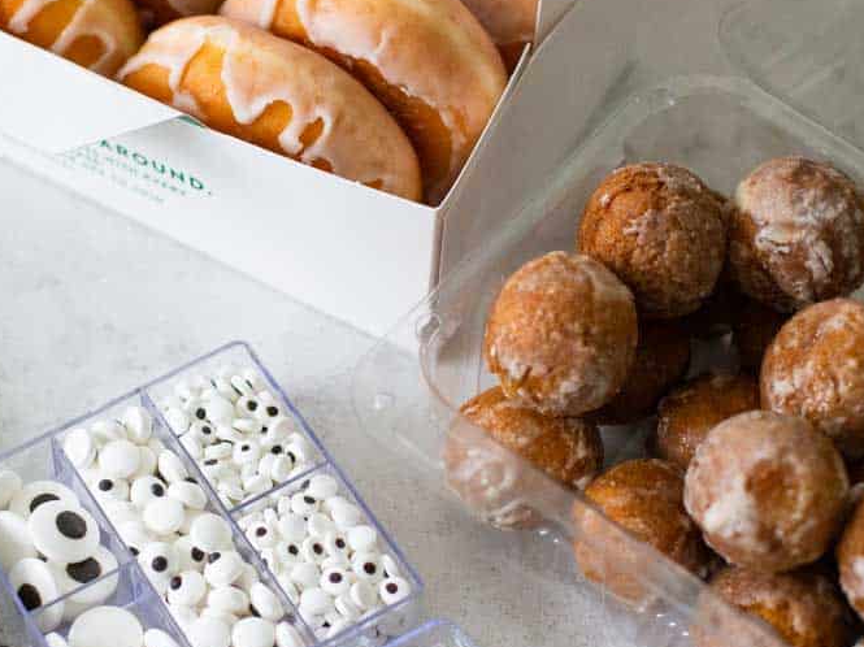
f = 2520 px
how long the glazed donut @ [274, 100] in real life 0.088 meters
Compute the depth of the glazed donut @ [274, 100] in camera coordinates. 0.737 meters
